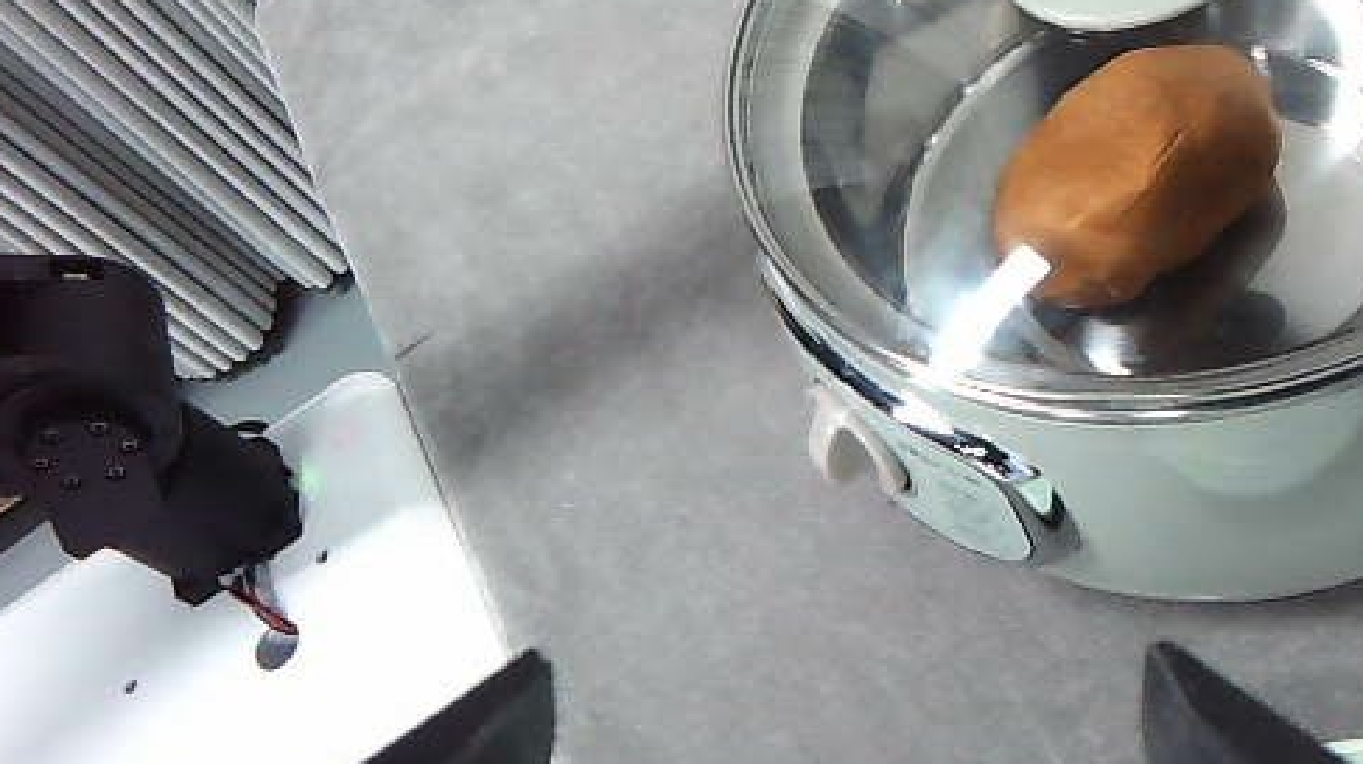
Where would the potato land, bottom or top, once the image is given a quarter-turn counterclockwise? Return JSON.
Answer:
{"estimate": "top"}
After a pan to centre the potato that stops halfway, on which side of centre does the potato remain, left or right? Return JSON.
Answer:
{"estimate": "right"}
